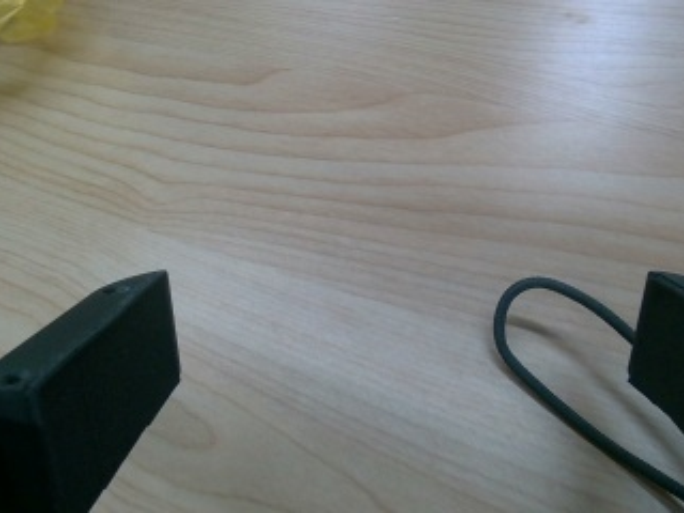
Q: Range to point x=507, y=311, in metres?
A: 0.119m.
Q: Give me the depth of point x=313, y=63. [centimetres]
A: 18.8cm.
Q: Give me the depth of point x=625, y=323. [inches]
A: 4.4in.
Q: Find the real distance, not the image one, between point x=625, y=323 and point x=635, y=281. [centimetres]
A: 1.5cm.
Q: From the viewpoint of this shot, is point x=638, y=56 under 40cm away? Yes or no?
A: Yes.
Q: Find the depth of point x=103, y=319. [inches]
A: 2.8in.
